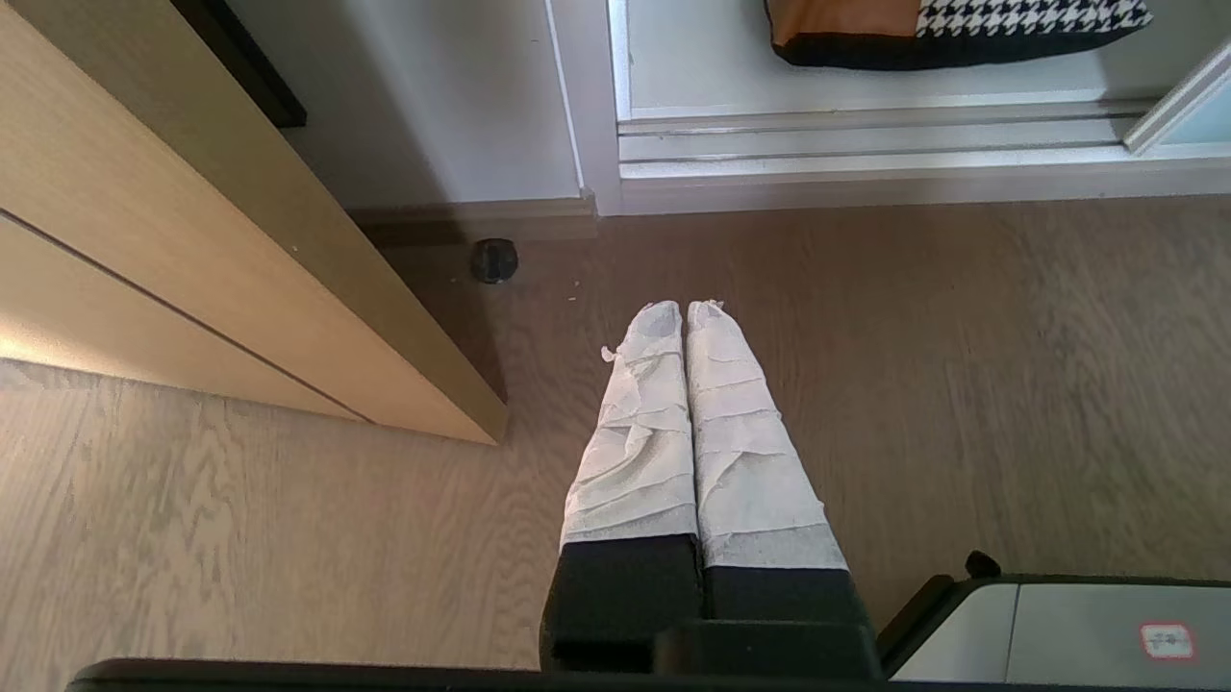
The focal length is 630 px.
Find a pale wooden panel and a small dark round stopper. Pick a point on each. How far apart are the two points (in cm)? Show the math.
Pale wooden panel: pixel (191, 287), depth ≈ 36.8 cm
Small dark round stopper: pixel (495, 259), depth ≈ 81.9 cm
Gap across the image ≈ 12.6 cm
Depth gap = 81.9 - 36.8 = 45.1 cm
Distance = √(gap across the image² + depth gap²) = √(12.6² + 45.1²) = 46.8 cm
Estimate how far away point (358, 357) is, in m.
0.46
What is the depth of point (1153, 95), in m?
0.79
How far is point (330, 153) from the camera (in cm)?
67.9
